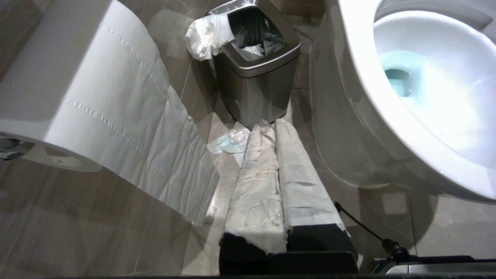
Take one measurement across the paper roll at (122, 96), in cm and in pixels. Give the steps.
Actual size: about 18.0 cm
Endpoints: (23, 49), (197, 132)
Size in the image = sqrt((197 - 23)^2 + (132 - 49)^2) = 193 px
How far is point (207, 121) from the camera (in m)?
0.784
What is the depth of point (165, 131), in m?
0.230
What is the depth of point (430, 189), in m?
0.368
